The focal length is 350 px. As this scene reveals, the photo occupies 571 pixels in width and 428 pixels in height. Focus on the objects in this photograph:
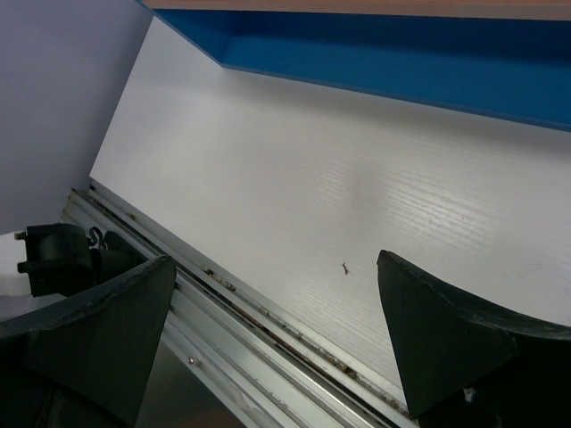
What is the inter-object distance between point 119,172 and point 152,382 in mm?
353

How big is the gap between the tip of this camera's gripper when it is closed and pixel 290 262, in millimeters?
239

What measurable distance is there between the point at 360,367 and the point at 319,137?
0.795 ft

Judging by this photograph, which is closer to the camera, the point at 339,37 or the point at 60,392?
the point at 60,392

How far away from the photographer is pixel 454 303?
0.291 ft

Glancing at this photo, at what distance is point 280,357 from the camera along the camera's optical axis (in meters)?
0.37

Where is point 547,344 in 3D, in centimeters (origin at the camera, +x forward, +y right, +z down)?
(5.2, 3.9, 1.9)

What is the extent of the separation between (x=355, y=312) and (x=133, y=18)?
689 millimetres

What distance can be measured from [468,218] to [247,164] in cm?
26.5

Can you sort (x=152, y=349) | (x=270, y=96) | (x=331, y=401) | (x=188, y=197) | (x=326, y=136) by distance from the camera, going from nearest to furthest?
(x=152, y=349) → (x=331, y=401) → (x=326, y=136) → (x=270, y=96) → (x=188, y=197)

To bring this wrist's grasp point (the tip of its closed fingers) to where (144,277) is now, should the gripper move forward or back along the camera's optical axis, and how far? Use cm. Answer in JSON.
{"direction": "back", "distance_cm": 3.1}

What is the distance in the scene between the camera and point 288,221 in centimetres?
39.8

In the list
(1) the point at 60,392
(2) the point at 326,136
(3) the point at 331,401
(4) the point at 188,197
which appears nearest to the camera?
(1) the point at 60,392

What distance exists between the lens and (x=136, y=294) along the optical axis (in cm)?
11.3

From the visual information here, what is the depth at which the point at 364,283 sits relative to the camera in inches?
13.21

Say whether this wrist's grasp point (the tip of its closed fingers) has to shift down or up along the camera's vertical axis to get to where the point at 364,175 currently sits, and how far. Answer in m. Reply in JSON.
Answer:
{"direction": "up", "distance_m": 0.061}

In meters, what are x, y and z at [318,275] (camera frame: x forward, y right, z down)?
(0.365, 0.032, 0.060)

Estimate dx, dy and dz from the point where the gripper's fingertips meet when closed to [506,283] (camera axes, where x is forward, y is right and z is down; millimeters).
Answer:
(124, 177, 34)

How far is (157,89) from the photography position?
0.60m

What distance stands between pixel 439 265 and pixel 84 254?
1.346 ft

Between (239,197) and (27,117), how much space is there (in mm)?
452

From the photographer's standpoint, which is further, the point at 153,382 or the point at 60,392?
the point at 153,382

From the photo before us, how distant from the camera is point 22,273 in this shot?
395mm

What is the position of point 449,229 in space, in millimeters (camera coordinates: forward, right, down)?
(304, 140, 11)

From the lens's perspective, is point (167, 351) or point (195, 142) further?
point (195, 142)

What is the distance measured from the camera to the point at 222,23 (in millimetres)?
485

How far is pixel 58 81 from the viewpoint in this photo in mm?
624
